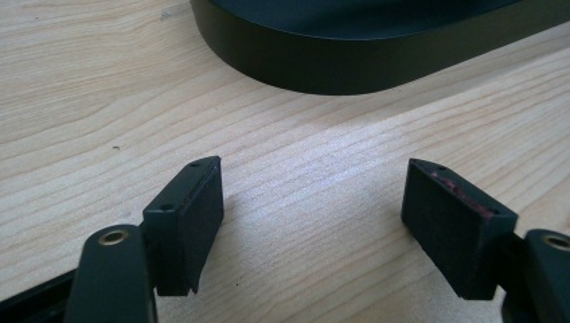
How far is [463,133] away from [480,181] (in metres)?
0.023

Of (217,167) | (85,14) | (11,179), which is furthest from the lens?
(85,14)

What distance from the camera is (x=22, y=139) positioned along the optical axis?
0.122 meters

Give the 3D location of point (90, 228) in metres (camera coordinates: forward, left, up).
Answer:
(0.104, 0.070, -0.024)

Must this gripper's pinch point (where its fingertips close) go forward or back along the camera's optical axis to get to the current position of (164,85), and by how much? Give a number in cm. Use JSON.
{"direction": "forward", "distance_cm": 2.4}

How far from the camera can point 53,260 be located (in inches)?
3.88

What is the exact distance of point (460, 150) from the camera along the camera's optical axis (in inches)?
4.76

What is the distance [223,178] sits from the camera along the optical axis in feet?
0.376

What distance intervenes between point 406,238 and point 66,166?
13.4 cm

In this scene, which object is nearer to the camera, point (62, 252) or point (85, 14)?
point (62, 252)

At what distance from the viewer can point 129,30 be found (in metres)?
0.157

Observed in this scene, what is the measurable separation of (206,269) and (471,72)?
0.150m

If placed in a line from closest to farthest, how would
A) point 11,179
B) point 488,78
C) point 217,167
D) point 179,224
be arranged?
point 179,224 → point 217,167 → point 11,179 → point 488,78

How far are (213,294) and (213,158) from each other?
44 mm

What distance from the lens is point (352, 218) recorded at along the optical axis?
0.352 ft

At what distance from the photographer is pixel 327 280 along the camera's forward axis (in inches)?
3.81

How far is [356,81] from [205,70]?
7.3 cm

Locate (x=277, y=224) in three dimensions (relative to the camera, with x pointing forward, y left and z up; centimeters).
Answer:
(10.6, 0.3, -2.3)

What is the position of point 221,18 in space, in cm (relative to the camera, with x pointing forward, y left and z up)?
(12.0, 2.7, 5.9)

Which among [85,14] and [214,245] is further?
[85,14]

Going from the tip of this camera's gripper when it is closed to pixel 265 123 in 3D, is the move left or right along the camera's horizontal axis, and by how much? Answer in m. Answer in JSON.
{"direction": "left", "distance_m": 0.018}

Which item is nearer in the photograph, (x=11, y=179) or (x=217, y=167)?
(x=217, y=167)

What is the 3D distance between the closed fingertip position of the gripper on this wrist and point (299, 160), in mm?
10

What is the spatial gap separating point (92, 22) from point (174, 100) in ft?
0.258

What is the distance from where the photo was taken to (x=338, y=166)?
0.118 meters

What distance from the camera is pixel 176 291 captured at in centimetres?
6.6

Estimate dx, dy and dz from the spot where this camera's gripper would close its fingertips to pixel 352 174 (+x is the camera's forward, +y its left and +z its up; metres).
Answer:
(0.002, -0.017, 0.002)
